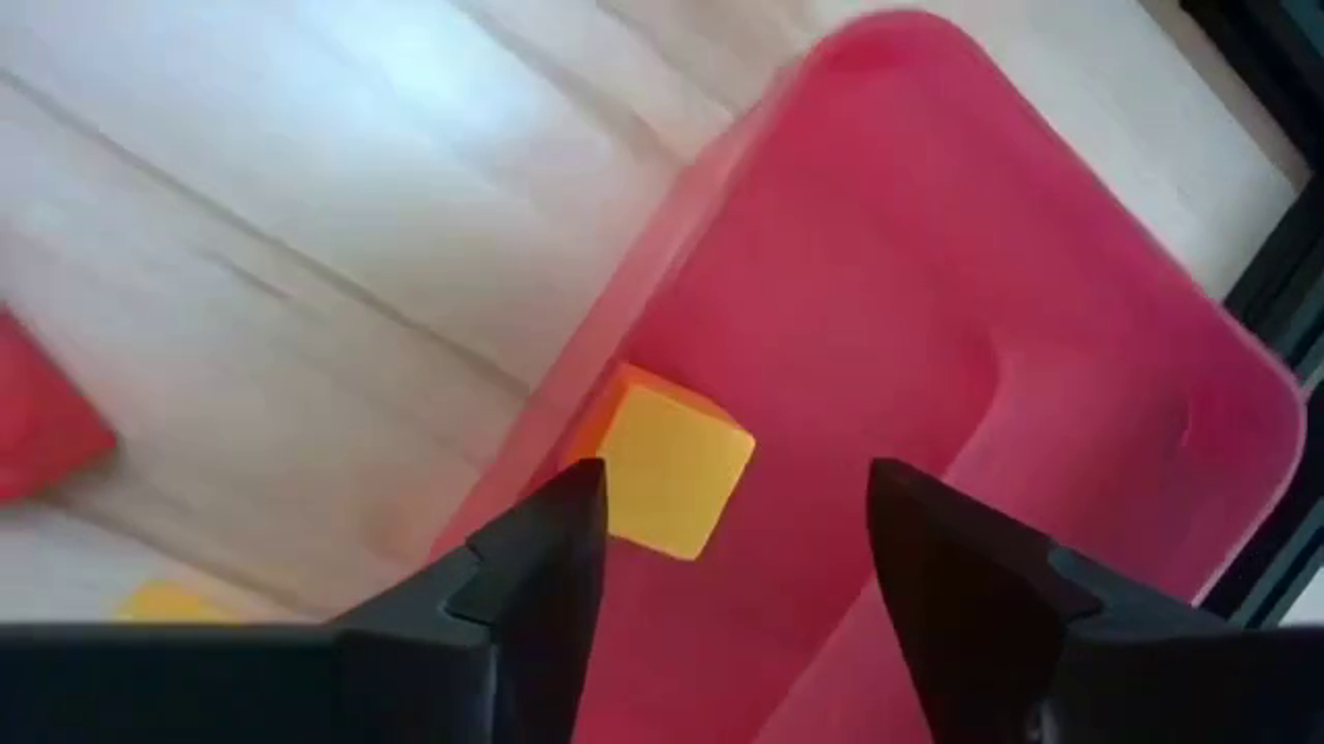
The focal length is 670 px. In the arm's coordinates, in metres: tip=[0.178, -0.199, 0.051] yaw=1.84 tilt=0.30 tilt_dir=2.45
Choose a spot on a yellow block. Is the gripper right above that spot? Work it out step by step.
Yellow block: pixel (667, 488)
Where the gripper would land: (692, 440)
Error right in the image ≈ -0.005 m
Error up in the image ≈ -0.010 m
Image right, in the arm's axes = (cos(yaw), sin(yaw)) = (cos(1.84), sin(1.84)) = (-0.266, 0.964)
Image up, in the arm's axes = (-sin(yaw), cos(yaw)) = (-0.964, -0.266)
Move = error right · image right + error up · image up = -0.005 · (-0.266, 0.964) + (-0.010) · (-0.964, -0.266) = (0.011, -0.002) m
Goal = tip + move = (0.178, -0.199) + (0.011, -0.002) = (0.189, -0.201) m
Length of the move = √(0.011² + (-0.002)²) = 0.011 m
Lined up (within 0.02 m)? 0.011 < 0.02, so yes
